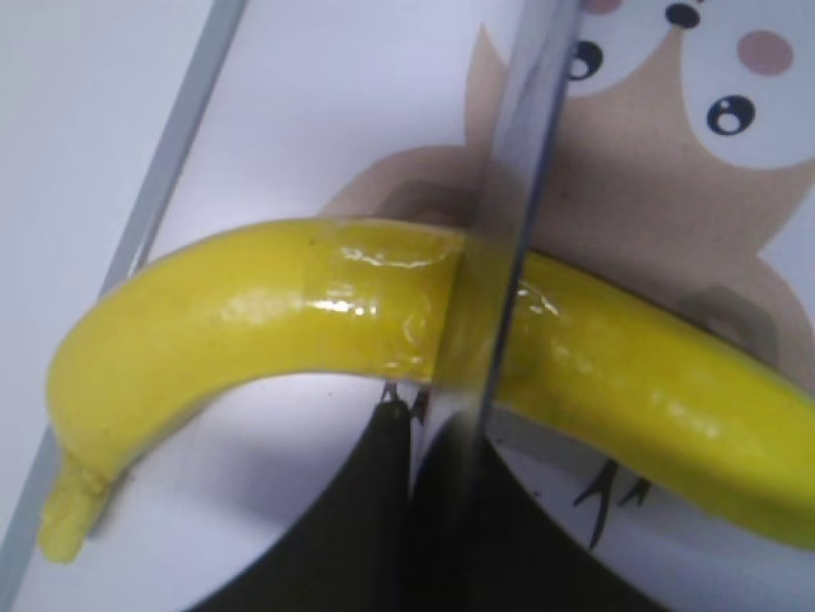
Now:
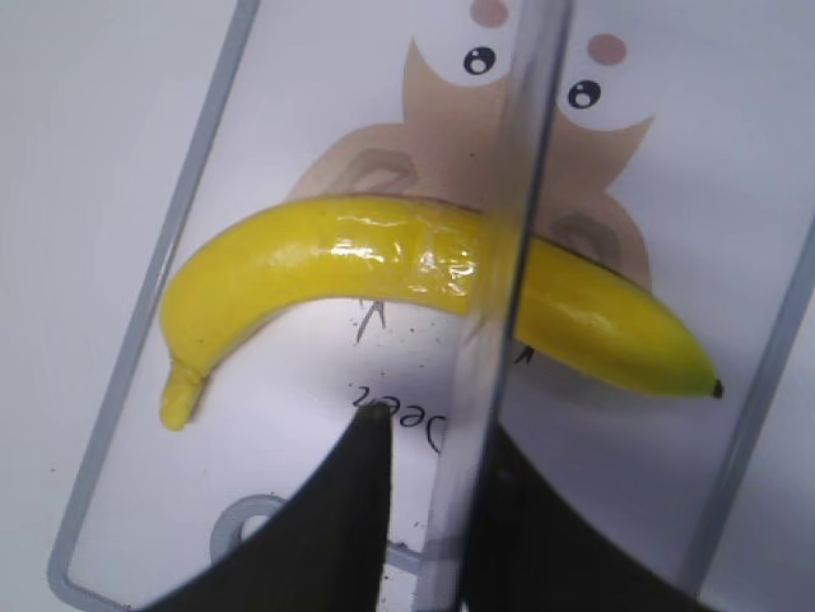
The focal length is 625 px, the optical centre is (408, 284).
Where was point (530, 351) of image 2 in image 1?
[643, 486]
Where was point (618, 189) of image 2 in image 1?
[777, 253]
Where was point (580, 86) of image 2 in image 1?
[725, 103]
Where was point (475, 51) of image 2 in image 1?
[574, 47]
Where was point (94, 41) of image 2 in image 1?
out of view
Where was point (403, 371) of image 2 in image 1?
hidden
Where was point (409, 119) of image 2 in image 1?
[473, 140]
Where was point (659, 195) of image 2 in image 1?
out of view
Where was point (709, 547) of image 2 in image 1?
out of view
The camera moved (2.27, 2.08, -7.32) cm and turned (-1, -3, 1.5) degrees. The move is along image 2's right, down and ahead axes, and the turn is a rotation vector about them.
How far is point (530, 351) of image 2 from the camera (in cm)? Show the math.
In image 1: (643, 486)
Lens distortion: small
With the camera's turn undone = (643, 486) rotated by (1, 3, -1.5) degrees = (685, 472)
Disparity in x = 685 − 530 = 155 px
Pixels from centre = 685 − 408 = 277 px
Depth = (focal length × move right − pixels from centre × move ahead) ÷ disparity = (625 × 2.27 − 277 × (-7.32)) ÷ 155 = (1418.75 − (-2027.64)) ÷ 155 = 3446.39 ÷ 155 = 22.2 cm
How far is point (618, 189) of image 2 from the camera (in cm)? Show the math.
In image 1: (777, 253)
Lens distortion: small
With the camera's turn undone = (777, 253) rotated by (1, 3, -1.5) degrees = (822, 230)
Disparity in x = 822 − 618 = 204 px
Pixels from centre = 822 − 408 = 414 px
Depth = (focal length × move right − pixels from centre × move ahead) ÷ disparity = (625 × 2.27 − 414 × (-7.32)) ÷ 204 = (1418.75 − (-3030.48)) ÷ 204 = 4449.23 ÷ 204 = 21.8 cm
